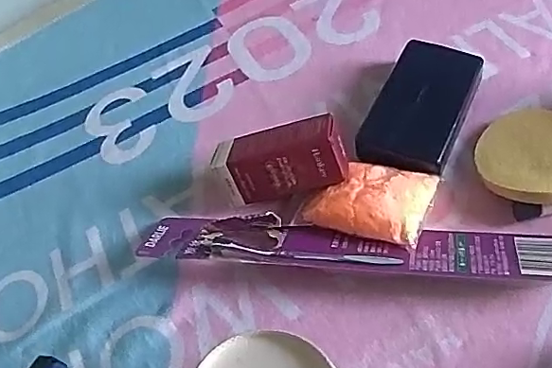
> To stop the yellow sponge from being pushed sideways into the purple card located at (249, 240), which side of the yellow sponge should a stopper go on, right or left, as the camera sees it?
Left.
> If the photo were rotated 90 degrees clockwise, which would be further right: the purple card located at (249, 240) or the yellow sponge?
The yellow sponge.
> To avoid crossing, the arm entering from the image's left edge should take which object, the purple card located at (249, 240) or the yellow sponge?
The purple card.
